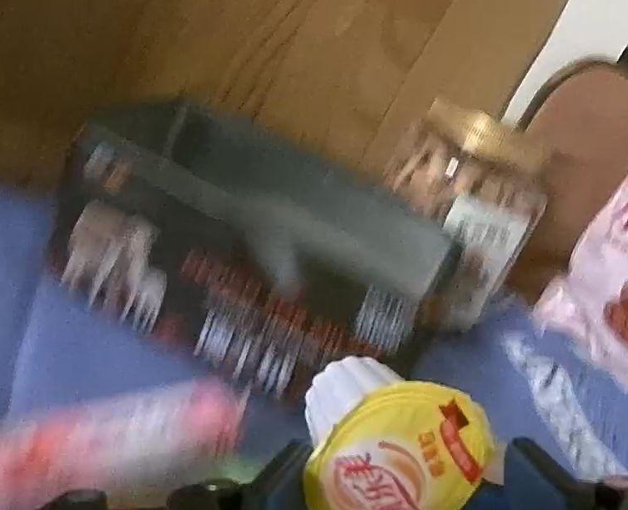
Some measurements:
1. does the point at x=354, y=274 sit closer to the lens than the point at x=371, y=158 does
Yes
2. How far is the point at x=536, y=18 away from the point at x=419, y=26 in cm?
The distance is about 9.5 cm.
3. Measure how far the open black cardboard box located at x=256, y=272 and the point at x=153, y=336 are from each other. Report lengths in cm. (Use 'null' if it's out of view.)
My estimate is 7.1 cm.
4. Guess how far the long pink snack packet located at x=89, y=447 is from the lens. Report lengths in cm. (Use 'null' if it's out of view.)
It's about 20.3 cm away.
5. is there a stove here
No
